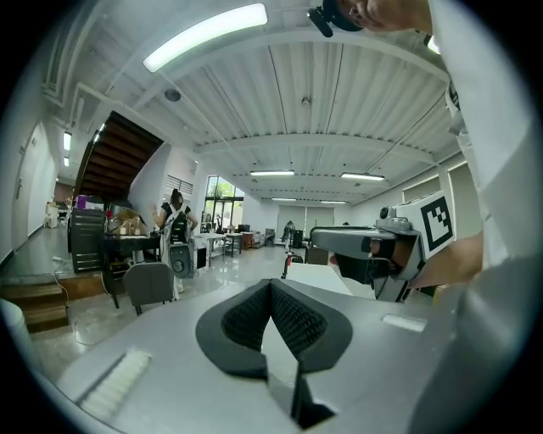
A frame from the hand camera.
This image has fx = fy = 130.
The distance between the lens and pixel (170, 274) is 869 mm.
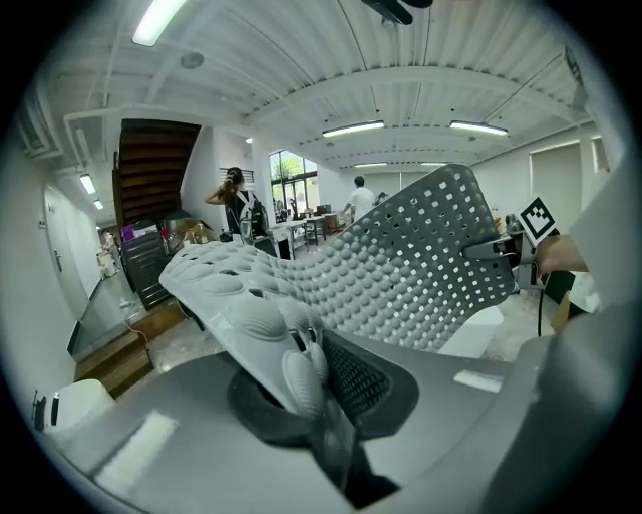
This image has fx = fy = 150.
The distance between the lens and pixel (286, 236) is 2651 mm.
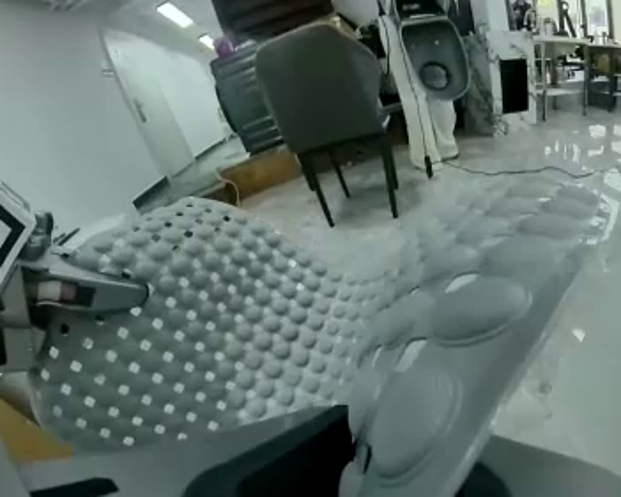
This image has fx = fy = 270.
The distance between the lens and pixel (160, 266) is 284 mm.
